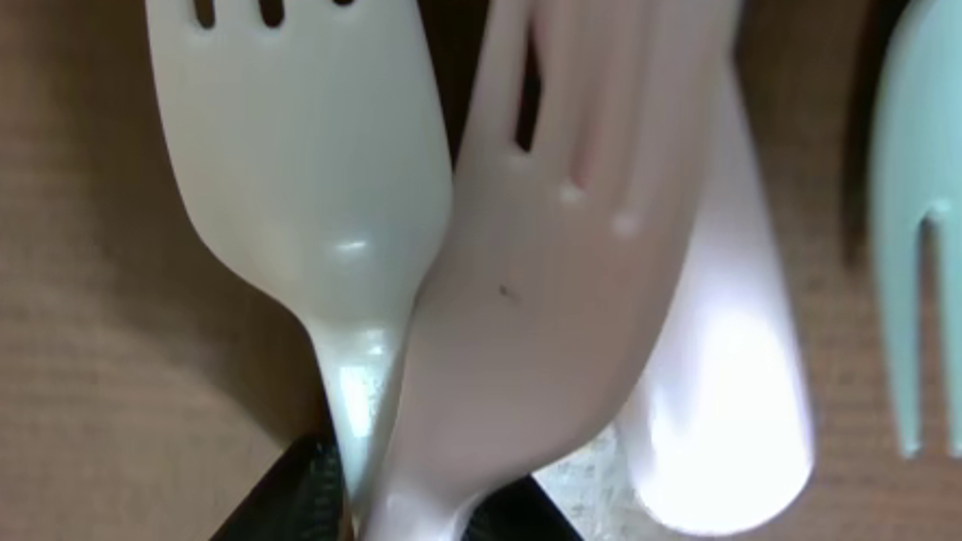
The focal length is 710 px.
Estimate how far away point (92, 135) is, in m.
0.08
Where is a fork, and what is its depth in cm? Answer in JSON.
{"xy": [300, 109], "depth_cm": 6.7}
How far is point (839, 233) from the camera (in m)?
0.08
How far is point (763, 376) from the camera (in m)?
0.08
